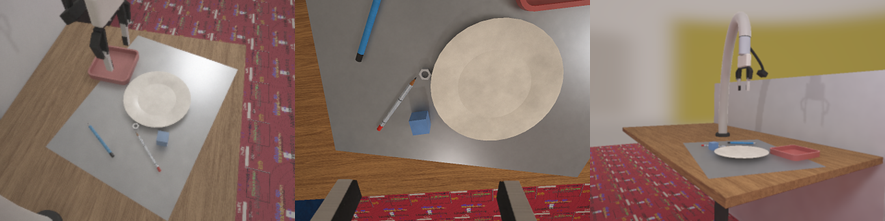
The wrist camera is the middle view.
[request] Camera distance of the plate at (497,78)?
[reply] About 35.4cm
[request] Camera distance of the surface at (430,147)?
[reply] About 44.2cm
[request] Camera distance of the pen at (369,23)?
[reply] About 31.2cm
[request] Camera distance of the nut at (423,76)?
[reply] About 35.5cm
[request] Camera distance of the cube at (420,123)?
[reply] About 37.2cm
[request] Camera distance of the pencil at (395,104)?
[reply] About 38.3cm
[request] Work out how far the pencil at (395,104) is from the plate at (497,78).
[reply] About 19.5cm
[request] Camera distance of the surface at (376,76)?
[reply] About 36.5cm
